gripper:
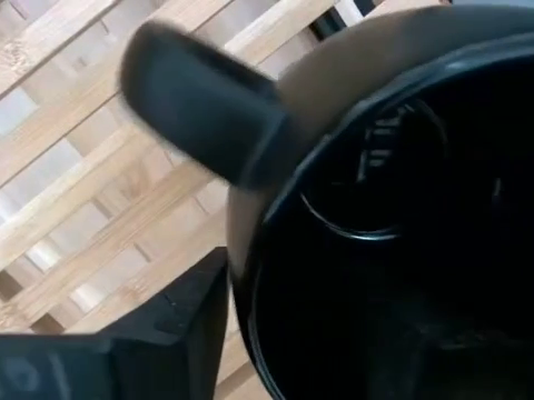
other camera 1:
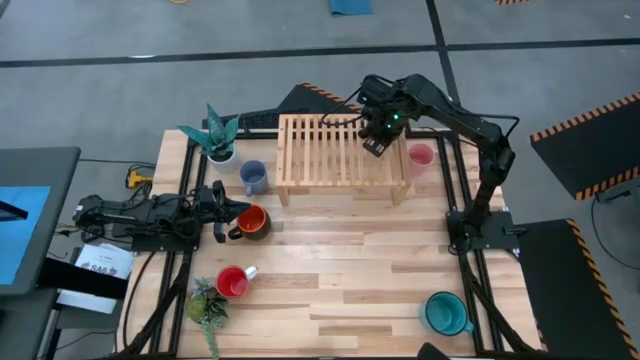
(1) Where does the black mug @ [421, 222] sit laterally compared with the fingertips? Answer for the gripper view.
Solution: right by 2.1 inches
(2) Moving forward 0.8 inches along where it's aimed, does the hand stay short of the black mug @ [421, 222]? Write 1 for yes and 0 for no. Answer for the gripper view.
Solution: 1
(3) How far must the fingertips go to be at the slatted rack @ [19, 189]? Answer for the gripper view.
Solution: 4.8 inches
